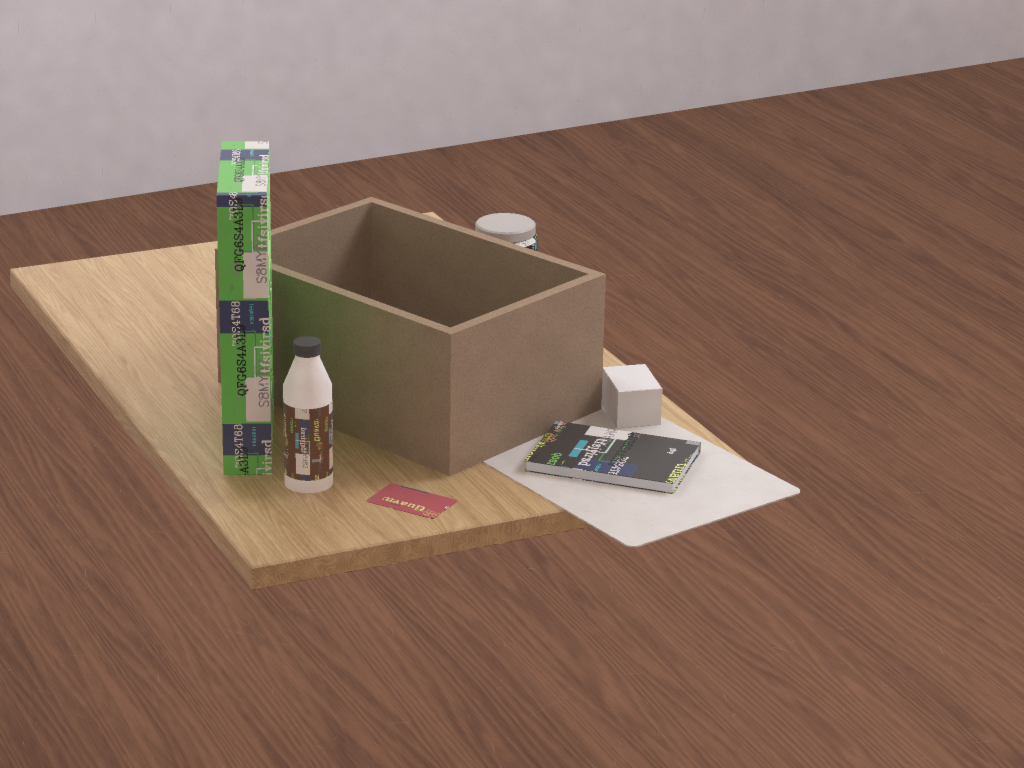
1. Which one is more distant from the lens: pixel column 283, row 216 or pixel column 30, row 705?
pixel column 283, row 216
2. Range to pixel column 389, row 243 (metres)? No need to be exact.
approx. 3.4 m
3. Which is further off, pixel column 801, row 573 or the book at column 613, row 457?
pixel column 801, row 573
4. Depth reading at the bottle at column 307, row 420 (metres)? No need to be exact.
approx. 3.0 m
